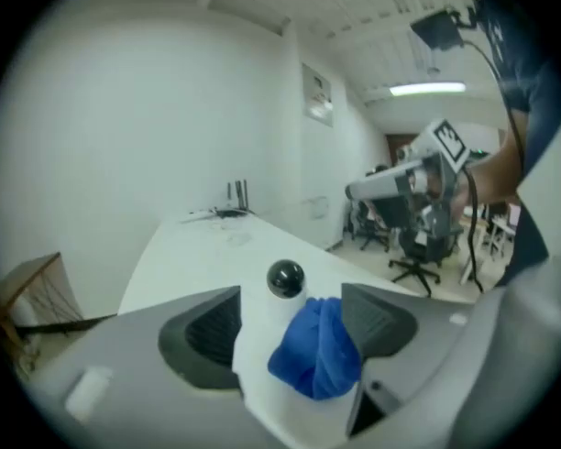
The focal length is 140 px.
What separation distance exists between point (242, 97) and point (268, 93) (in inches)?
10.14

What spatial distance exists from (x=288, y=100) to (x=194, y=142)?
2.826ft

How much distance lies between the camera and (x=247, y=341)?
18.5 cm

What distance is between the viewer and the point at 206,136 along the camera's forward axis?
0.778 m

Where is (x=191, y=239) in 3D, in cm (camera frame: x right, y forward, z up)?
(-37.7, 52.8, -6.6)

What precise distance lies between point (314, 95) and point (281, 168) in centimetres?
77.0

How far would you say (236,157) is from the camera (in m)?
0.948

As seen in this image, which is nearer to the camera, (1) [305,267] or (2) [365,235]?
(1) [305,267]

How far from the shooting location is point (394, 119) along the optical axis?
2.032 m

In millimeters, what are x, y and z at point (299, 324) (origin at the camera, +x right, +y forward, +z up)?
(25, 167, -140)

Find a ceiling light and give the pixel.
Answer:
(424, 88)

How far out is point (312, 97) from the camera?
0.946m

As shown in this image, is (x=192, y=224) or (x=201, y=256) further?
(x=192, y=224)

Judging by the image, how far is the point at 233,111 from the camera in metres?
0.813

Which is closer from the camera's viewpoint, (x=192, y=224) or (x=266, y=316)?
(x=266, y=316)

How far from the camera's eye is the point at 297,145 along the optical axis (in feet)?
3.404

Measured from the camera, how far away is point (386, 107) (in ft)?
6.268

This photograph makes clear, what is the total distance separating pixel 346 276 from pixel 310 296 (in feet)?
0.379
